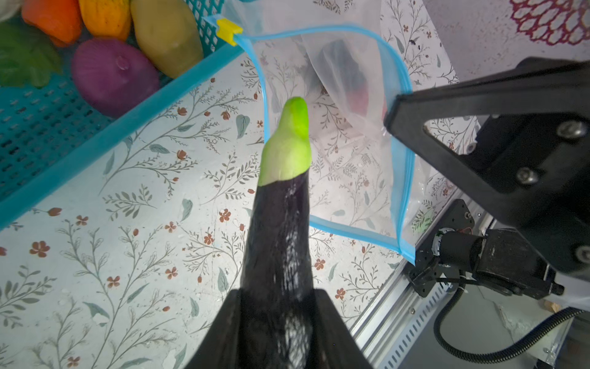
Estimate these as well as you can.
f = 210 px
camera depth of the spot at (373, 274): 36.6 cm
the spot at (150, 38) depth: 21.7 cm
the spot at (255, 150) camera distance: 30.2 cm
more distant: the spot at (253, 229) or the spot at (226, 188): The spot at (226, 188)
the spot at (421, 62) z distance from camera: 41.1 cm
